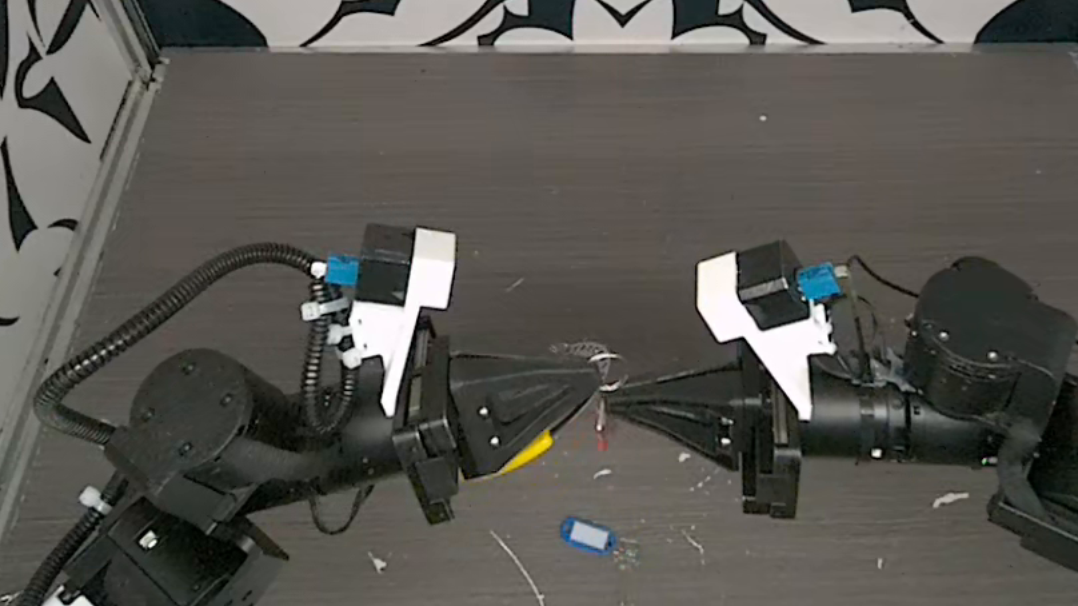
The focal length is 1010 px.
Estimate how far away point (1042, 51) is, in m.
1.259
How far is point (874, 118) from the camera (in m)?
1.208
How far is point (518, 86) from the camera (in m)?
1.235
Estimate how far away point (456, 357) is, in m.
0.536
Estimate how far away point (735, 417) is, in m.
0.514
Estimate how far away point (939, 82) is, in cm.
125.9
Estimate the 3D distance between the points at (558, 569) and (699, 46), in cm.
65.6
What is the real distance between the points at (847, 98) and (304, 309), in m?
0.875
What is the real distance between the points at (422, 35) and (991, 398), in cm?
91.6
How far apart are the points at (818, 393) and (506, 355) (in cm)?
16.3
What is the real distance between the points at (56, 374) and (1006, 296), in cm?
41.2
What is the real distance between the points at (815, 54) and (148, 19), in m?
0.821
